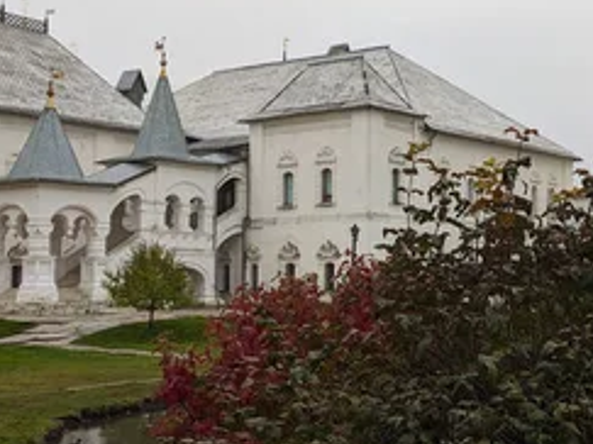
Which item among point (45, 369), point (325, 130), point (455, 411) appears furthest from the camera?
point (325, 130)

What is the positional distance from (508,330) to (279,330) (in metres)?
1.72

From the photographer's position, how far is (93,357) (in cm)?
3043

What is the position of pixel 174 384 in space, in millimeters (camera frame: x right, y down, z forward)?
(-967, 1310, 9889)

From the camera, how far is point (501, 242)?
5.69 m

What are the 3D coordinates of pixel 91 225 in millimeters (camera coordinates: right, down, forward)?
(-7415, 112, 45130)

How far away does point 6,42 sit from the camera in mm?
53482

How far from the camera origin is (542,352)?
499cm

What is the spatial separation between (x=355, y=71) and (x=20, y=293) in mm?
15981

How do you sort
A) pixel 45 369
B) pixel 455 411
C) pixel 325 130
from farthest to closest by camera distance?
pixel 325 130, pixel 45 369, pixel 455 411

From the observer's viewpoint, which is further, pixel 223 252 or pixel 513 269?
pixel 223 252

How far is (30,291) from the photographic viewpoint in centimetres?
4265

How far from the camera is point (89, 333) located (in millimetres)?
36107

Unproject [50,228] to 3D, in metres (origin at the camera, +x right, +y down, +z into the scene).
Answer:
(-8.65, 0.19, 43.99)

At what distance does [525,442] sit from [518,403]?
162 millimetres

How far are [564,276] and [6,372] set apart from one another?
22641 millimetres

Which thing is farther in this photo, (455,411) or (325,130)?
(325,130)

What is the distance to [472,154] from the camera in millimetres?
50595

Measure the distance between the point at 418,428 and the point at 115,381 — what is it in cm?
2042

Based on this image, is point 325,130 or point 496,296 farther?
point 325,130

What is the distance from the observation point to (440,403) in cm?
483

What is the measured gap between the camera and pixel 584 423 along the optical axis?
4.74 metres

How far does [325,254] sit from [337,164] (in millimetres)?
3658
